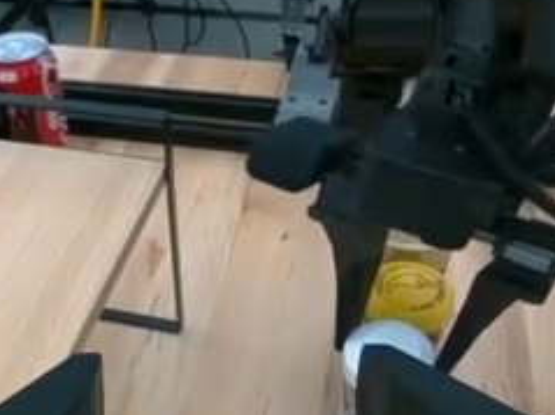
How far is pixel (388, 56) away from pixel (105, 191) in m? Format: JSON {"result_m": 0.304}
what is distance of pixel (381, 302) to the camera
Use m. Format: JSON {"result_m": 0.423}
Camera-to-pixel (356, 161) range in m? Format: JSON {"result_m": 0.377}
Straight-line distance, pixel (356, 161) to pixel (381, 302) in m? Format: JSON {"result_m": 0.090}
In this picture, how far from the camera is pixel (154, 239) in m? Format: JSON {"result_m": 0.615}
What's the z-distance of pixel (279, 140) from the camera in m? Format: JSON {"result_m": 0.375}
What is the distance between the camera and pixel (105, 191) in m? Format: JSON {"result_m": 0.424}
What depth does the camera see pixel (388, 56) at in m? Format: JSON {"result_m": 0.637}
